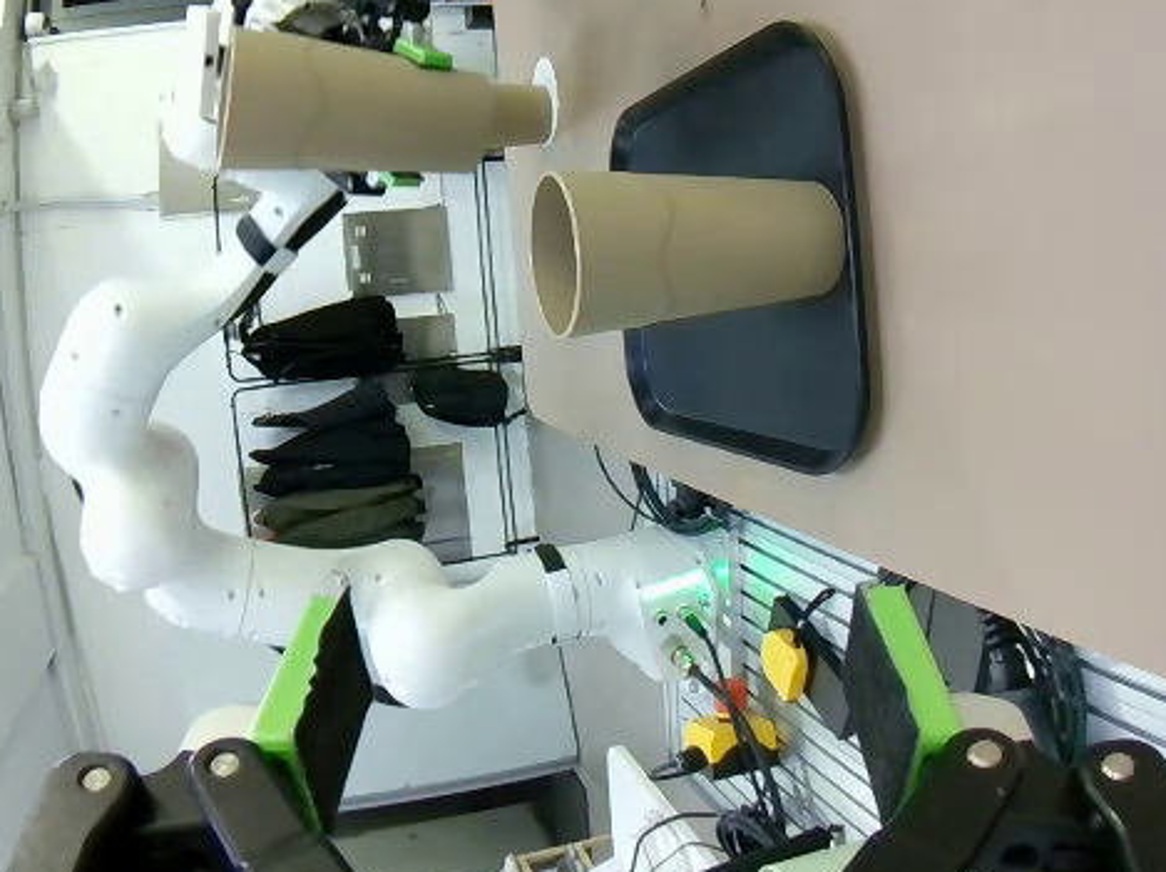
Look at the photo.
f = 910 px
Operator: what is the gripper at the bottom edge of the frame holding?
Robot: Nothing, its jaws are open and empty.
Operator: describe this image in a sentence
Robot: A sideways wrist-camera view of a robot workspace, with a tan cup on a black tray, a white robot arm with more tan cups at its gripper end, and dark clothes hanging in the background.
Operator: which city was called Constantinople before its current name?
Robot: Istanbul was formerly called Constantinople.
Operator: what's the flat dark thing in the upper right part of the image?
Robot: It's a black serving tray lying on the table.
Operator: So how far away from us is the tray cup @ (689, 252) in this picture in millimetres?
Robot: 442 millimeters
